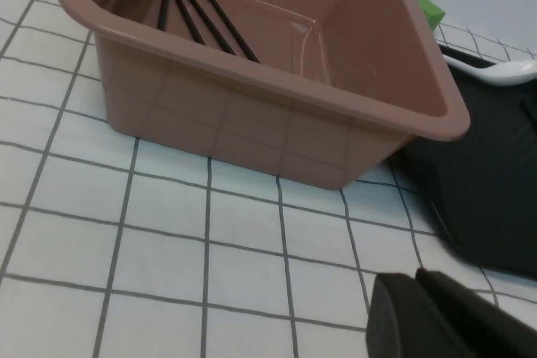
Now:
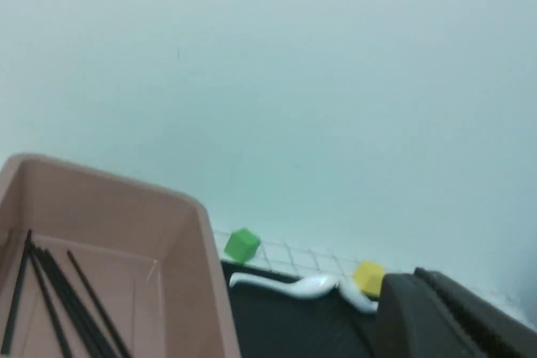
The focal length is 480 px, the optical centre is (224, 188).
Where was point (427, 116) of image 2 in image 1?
out of view
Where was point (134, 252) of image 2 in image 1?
[289, 6]
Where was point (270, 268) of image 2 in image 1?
[453, 49]
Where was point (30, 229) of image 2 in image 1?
out of view
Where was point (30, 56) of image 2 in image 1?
out of view
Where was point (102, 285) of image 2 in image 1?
[254, 35]
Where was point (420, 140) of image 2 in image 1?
out of view
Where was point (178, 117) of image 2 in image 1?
out of view
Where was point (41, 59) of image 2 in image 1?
out of view
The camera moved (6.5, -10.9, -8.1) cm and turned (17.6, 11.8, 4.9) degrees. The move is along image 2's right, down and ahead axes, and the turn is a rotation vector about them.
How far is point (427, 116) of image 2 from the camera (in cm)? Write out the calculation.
In image 1: out of view, so can't triangulate
Depth ≈ 69.2 cm
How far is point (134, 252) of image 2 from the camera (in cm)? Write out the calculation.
In image 1: (289, 6)
Lens distortion: small
Without the rotation = (289, 6) rotated by (-17.6, -11.8, -4.9) degrees = (179, 162)
Parallax in y = 162 - 252 = -90 px
Pixels from centre = 162 - 188 = -26 px
Depth = (focal length * move down - pixels from centre * move ahead) / parallax = (480 * (-10.9) - (-26) * (-8.1)) / (-90) = (-5232 - 210.6) / (-90) = -5442.6 / (-90) = 60.5 cm
